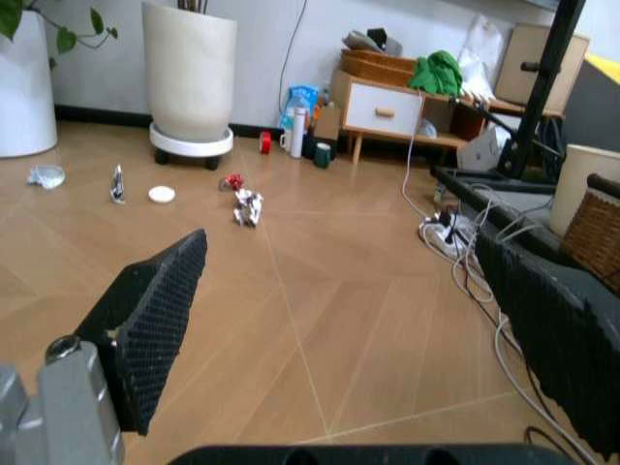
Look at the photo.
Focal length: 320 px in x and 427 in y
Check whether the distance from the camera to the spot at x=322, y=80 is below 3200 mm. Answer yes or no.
Yes.

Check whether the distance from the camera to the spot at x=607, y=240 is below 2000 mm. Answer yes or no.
Yes.

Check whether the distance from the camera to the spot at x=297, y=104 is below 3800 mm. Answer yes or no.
Yes.

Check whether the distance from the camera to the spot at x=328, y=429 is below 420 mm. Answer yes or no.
No.

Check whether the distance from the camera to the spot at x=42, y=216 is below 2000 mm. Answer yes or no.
Yes.

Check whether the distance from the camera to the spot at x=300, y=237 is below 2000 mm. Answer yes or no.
Yes.

